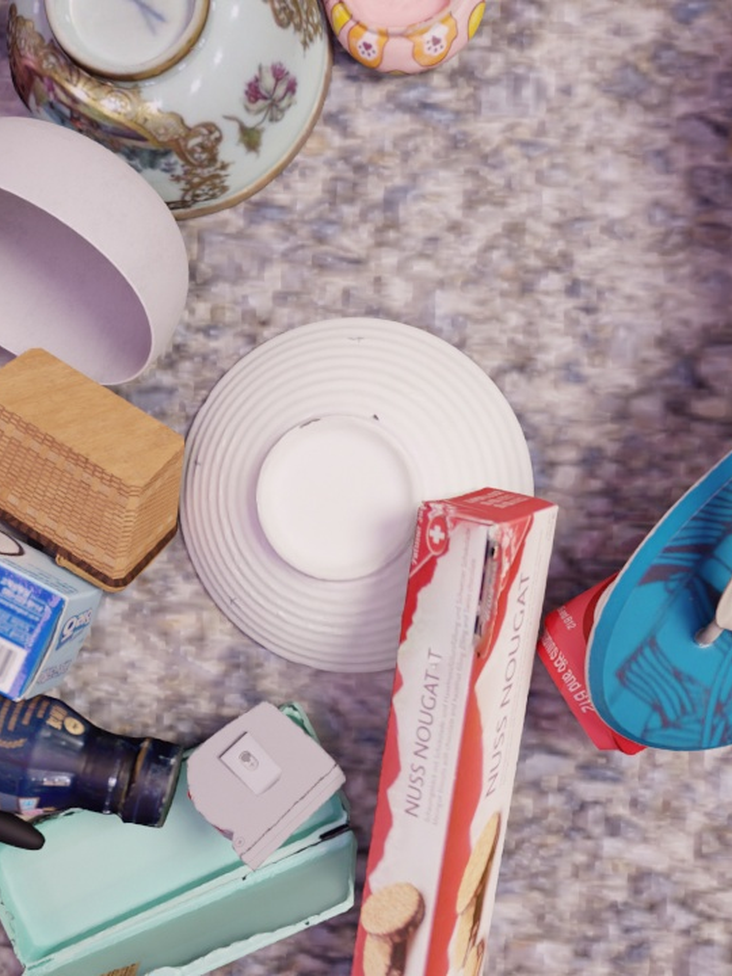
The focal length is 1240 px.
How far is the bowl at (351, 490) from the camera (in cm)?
58.6
